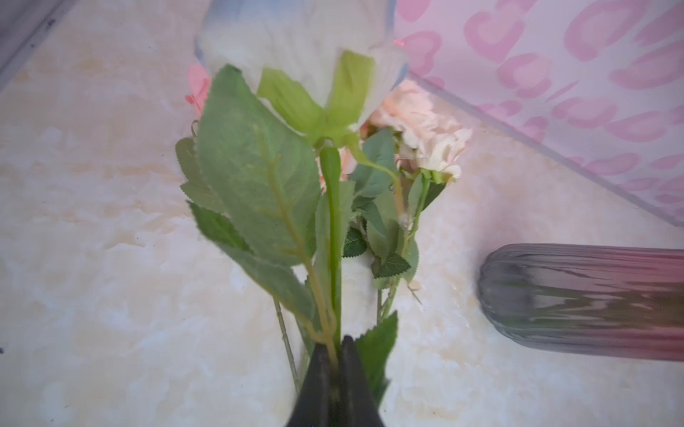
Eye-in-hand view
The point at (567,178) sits 37.4 cm from the camera.
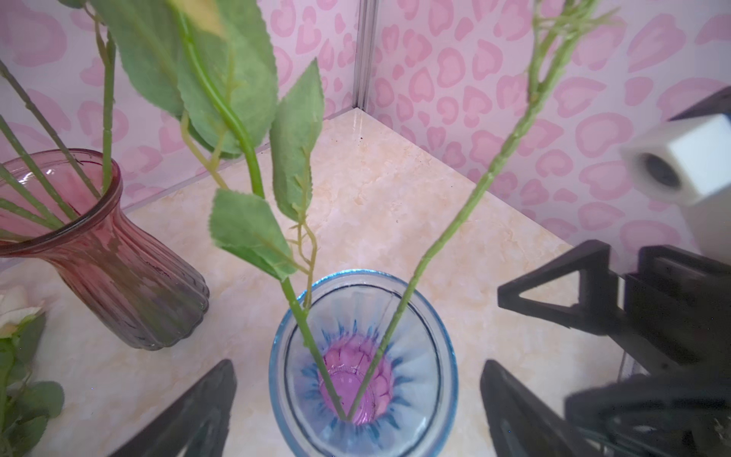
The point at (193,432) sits 7.2 cm from the camera.
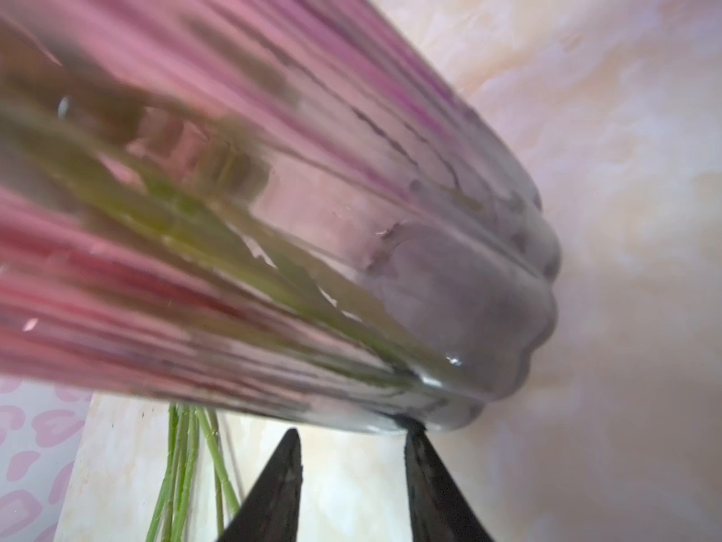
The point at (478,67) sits 15.3 cm from the camera.
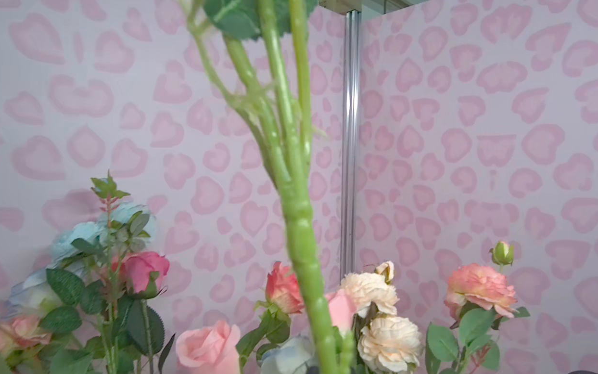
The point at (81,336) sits 47.5 cm from the camera.
